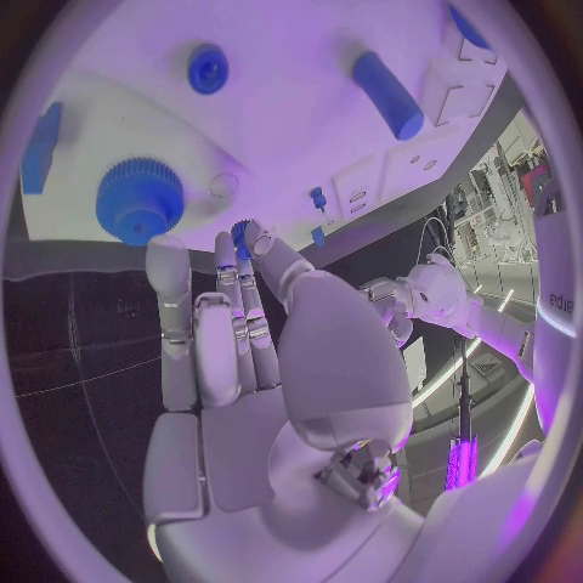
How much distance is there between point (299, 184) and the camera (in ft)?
0.473

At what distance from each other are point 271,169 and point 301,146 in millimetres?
24

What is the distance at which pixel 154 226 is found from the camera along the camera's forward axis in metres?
0.080

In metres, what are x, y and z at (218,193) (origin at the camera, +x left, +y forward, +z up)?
(0.054, 0.114, 0.062)

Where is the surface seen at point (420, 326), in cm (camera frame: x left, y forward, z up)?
(-104.8, 101.1, -21.8)

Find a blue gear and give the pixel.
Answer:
(140, 201)

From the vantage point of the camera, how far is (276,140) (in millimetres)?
83

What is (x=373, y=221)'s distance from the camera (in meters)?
0.352

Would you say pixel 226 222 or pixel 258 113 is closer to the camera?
pixel 258 113

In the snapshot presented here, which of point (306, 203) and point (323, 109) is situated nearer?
point (323, 109)

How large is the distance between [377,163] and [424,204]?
374 mm

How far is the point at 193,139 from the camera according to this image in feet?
0.217

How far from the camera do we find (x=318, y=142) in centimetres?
9.7

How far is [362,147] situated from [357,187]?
0.172ft

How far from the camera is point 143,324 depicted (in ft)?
1.563

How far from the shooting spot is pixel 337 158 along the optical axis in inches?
4.94

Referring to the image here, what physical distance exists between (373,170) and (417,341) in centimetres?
129.9

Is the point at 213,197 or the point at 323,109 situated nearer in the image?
the point at 323,109
